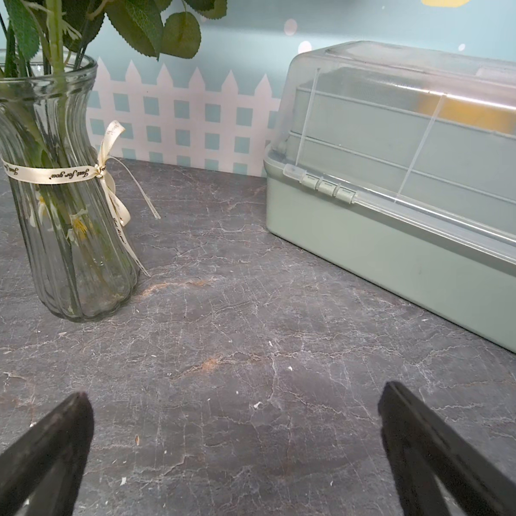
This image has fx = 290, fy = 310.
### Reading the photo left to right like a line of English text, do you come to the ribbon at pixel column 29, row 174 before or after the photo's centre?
before

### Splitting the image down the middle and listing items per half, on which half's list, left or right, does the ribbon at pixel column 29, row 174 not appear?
right

